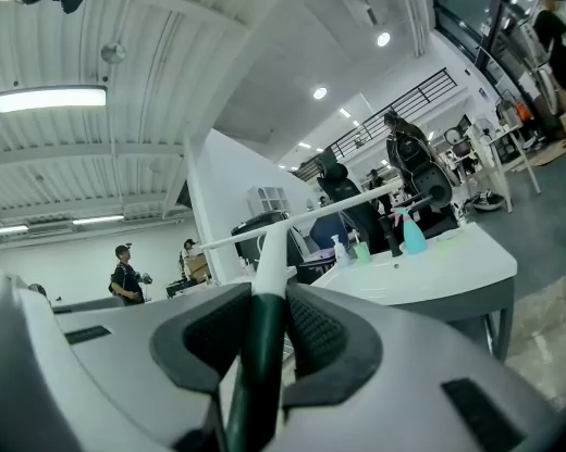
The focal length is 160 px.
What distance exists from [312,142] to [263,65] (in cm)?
368.7

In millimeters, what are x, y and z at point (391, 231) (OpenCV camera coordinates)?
(447, 33, 624)

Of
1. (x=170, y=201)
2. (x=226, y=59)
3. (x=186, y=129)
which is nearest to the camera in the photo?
(x=226, y=59)

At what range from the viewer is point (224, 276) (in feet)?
5.332

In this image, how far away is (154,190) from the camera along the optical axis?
114.60 inches

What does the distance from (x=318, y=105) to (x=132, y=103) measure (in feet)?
19.902

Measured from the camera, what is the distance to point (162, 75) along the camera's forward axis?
3.173 feet

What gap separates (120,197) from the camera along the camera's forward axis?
2338mm

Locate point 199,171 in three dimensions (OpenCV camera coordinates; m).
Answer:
(-1.003, -0.649, 1.763)

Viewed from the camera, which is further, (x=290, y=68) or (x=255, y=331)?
(x=290, y=68)

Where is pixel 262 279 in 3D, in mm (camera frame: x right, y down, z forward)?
(-13, 35, 106)

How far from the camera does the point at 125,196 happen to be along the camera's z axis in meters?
2.553

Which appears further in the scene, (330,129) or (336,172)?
(330,129)

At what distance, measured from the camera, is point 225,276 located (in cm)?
162.7

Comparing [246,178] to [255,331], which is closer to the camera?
[255,331]

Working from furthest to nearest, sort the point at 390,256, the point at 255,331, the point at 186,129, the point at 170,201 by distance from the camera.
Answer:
the point at 170,201 → the point at 186,129 → the point at 390,256 → the point at 255,331

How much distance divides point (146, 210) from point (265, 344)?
4783 millimetres

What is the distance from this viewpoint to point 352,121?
525.0 cm

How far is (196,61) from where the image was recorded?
39.48 inches

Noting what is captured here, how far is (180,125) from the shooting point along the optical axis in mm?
1709

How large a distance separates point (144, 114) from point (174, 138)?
61.9cm

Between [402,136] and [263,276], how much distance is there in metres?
1.973

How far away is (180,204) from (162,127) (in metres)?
2.249
